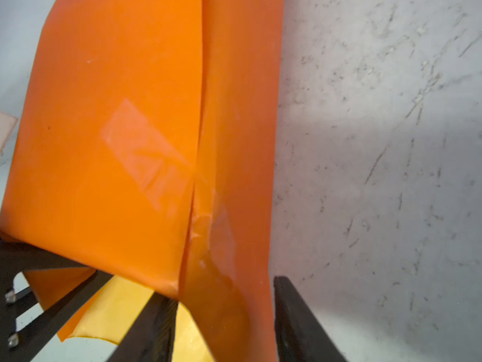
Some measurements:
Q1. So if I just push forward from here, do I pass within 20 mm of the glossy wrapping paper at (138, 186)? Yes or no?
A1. No.

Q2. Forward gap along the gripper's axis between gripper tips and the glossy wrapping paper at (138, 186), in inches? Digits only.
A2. 0.5

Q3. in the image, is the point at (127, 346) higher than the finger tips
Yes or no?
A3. No.

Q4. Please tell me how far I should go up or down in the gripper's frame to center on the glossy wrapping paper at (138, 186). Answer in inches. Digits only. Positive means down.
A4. -1.5

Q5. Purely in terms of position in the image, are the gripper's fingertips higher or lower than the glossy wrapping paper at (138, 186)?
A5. Lower.

